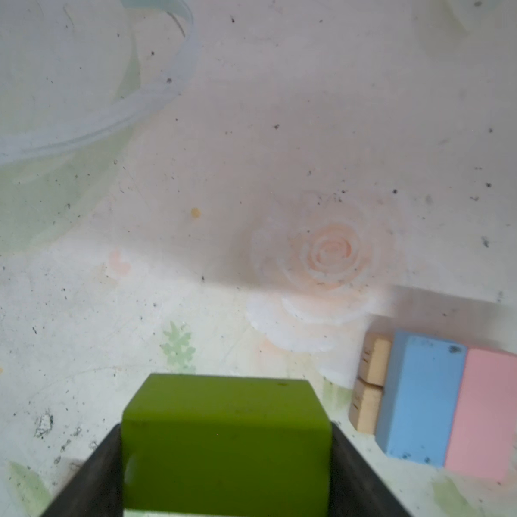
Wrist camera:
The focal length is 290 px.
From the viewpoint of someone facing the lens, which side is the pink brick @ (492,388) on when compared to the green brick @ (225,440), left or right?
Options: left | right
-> left
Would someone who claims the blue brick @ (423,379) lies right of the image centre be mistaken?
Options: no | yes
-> no
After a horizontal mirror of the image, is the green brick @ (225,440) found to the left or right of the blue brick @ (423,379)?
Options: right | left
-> right
